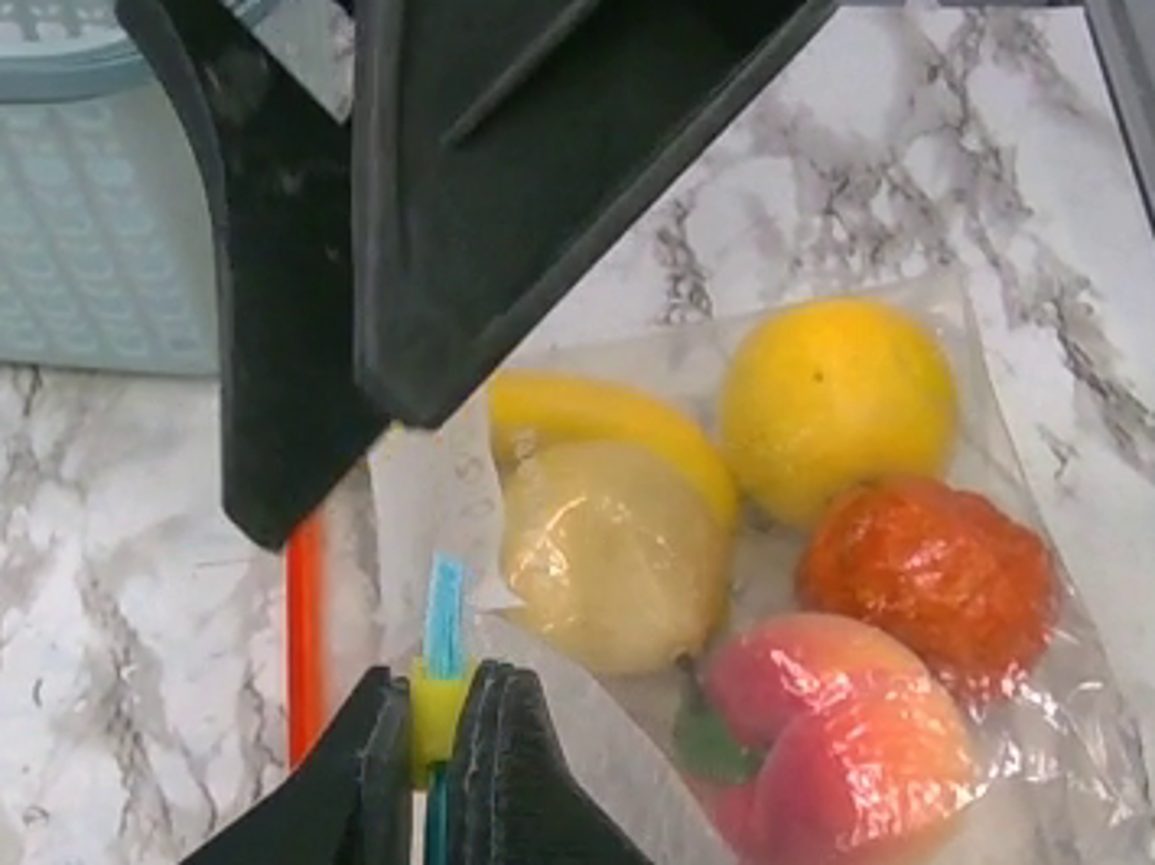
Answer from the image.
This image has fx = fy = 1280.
<question>relative to the banana, is the lemon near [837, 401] left or right in the picture?</question>
<answer>right</answer>
<question>Does the lemon measure more than 10 centimeters in width?</question>
<answer>no</answer>
